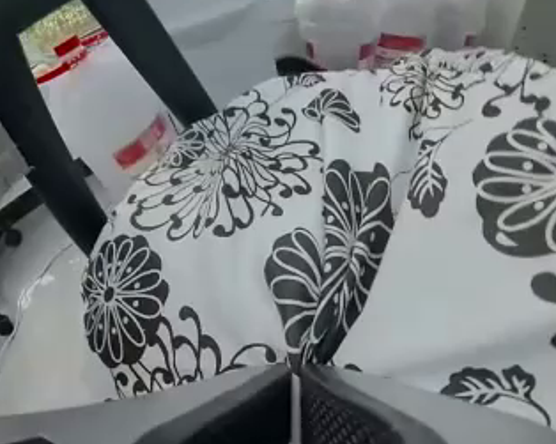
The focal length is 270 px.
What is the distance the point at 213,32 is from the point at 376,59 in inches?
24.83

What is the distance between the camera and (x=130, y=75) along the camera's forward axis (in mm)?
545

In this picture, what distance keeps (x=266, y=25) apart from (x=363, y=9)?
0.371 m

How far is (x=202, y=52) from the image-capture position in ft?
1.795

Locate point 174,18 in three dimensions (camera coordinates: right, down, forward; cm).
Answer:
(-22.2, -42.6, 47.6)

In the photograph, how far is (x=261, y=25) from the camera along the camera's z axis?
1.844 feet

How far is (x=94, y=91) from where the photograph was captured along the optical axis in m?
0.518

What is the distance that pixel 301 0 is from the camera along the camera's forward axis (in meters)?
0.722

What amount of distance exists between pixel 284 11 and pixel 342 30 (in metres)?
0.244

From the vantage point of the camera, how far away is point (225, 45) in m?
0.558

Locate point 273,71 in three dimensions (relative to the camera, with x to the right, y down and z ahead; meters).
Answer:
(-0.016, -0.400, 0.667)

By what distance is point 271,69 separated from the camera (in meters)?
0.661

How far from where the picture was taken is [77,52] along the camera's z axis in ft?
1.594

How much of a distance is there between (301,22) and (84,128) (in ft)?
2.352
